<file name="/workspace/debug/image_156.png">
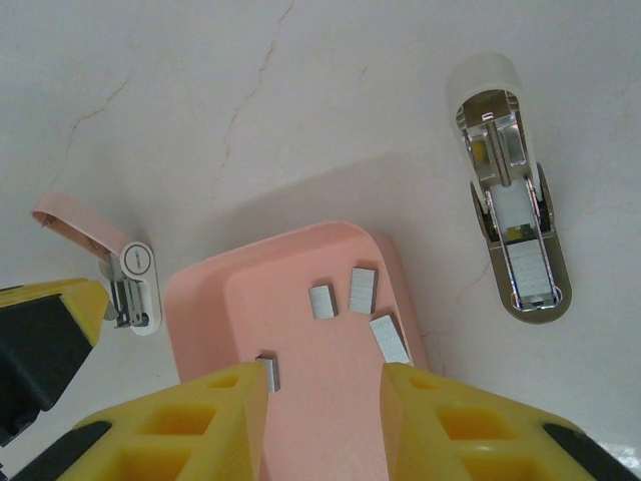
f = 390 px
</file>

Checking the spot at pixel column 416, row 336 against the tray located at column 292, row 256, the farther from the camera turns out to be the tray located at column 292, row 256.
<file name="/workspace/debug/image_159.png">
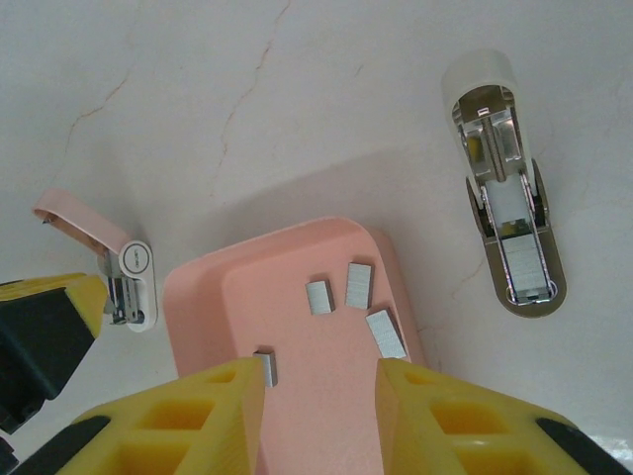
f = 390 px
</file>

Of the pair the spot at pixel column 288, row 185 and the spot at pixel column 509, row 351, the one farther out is the spot at pixel column 288, row 185.
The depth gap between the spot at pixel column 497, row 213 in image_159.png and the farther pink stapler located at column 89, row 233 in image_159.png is 84 millimetres.
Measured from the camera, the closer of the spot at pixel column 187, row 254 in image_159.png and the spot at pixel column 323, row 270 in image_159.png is the spot at pixel column 323, row 270 in image_159.png.
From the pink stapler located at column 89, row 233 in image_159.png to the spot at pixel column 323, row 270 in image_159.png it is 151 millimetres.
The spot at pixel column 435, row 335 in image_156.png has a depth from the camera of 193 millimetres.
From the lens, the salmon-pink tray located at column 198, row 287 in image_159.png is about 232 millimetres away.
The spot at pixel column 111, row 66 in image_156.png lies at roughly 288 millimetres from the camera.
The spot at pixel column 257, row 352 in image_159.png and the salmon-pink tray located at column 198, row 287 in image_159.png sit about 53 millimetres from each other.
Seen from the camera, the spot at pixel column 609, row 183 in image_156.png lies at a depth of 159 millimetres.
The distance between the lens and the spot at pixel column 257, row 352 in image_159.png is 236 millimetres.
